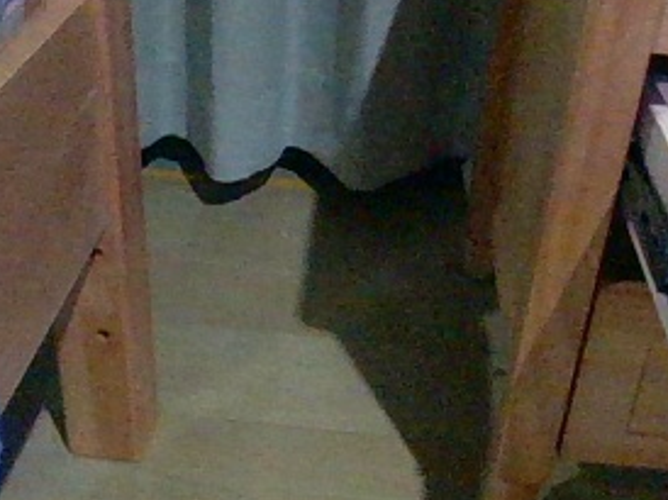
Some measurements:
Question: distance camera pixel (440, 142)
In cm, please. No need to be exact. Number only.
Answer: 108

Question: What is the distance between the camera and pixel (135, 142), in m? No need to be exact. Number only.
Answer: 0.63

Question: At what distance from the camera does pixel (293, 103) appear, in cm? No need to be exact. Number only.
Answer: 108

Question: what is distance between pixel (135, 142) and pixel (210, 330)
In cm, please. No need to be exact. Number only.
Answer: 32

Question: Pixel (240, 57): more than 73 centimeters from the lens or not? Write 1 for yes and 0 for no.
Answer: 1

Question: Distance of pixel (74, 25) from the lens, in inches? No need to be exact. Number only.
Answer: 20

